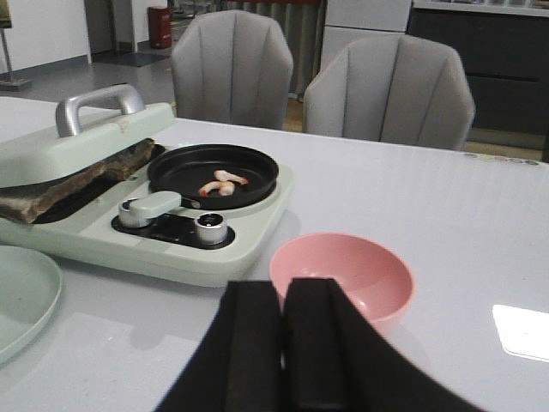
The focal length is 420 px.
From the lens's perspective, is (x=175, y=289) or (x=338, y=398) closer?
(x=338, y=398)

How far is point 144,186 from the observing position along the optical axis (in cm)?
51.6

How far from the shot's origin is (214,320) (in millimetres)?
94

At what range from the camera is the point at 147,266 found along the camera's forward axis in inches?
16.33

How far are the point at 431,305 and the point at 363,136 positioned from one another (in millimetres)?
941

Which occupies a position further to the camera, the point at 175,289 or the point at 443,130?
the point at 443,130

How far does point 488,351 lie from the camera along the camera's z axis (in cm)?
38.7

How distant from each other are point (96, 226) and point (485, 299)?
1.360ft

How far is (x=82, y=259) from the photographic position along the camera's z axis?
43.6 centimetres

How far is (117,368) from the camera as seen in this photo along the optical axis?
353 millimetres

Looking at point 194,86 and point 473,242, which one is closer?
point 473,242

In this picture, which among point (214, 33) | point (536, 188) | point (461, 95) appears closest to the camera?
point (536, 188)

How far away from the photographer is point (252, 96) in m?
1.771

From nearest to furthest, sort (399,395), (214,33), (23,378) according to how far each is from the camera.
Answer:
(399,395), (23,378), (214,33)

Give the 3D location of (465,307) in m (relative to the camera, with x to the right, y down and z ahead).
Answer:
(0.200, 0.115, 0.440)

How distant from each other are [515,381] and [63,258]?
18.16 inches

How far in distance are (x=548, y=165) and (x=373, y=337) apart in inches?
34.88

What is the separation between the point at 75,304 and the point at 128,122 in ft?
0.696

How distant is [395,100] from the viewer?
127.7 centimetres

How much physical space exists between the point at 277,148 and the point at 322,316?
29.16 inches

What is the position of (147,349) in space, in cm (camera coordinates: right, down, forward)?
(-10.9, 13.4, 37.2)

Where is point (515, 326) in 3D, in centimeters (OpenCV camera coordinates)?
(23.7, 12.8, 41.6)

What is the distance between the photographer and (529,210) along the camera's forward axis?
0.640m
